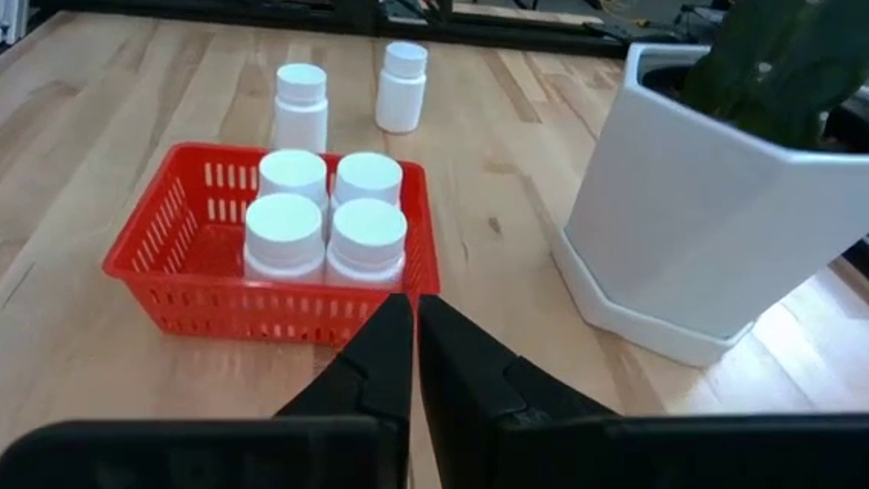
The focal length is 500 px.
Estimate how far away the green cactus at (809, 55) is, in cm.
20.5
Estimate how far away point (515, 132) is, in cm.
47.8
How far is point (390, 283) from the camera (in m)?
0.241
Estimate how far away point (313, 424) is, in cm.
3.5
